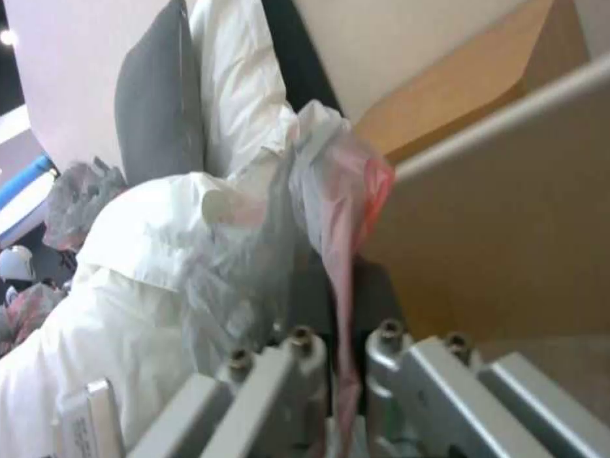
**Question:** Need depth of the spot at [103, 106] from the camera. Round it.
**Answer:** 1.60 meters or so.

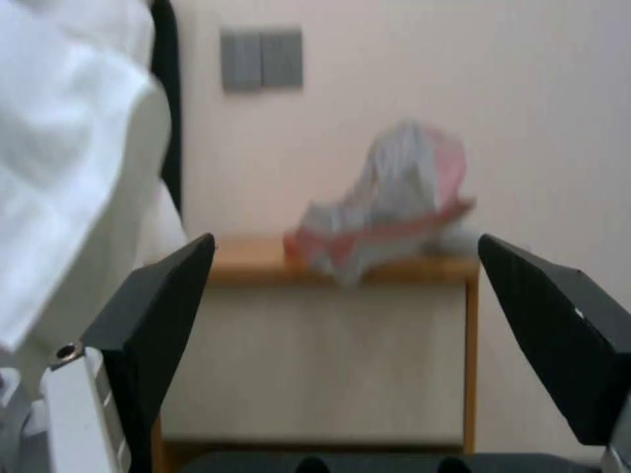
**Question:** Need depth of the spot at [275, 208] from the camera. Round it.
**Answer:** 0.69 meters or so.

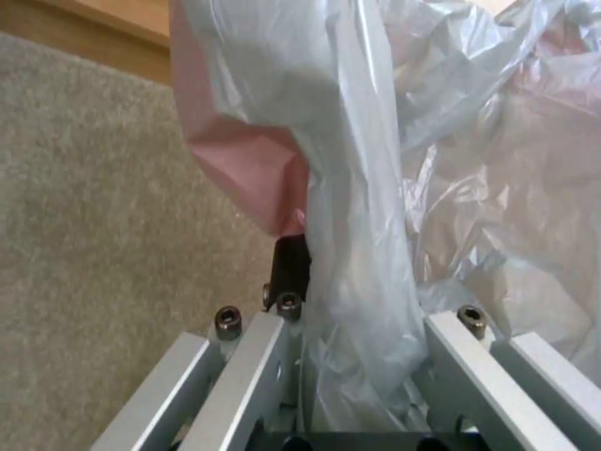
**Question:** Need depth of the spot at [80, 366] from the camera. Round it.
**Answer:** 0.28 meters or so.

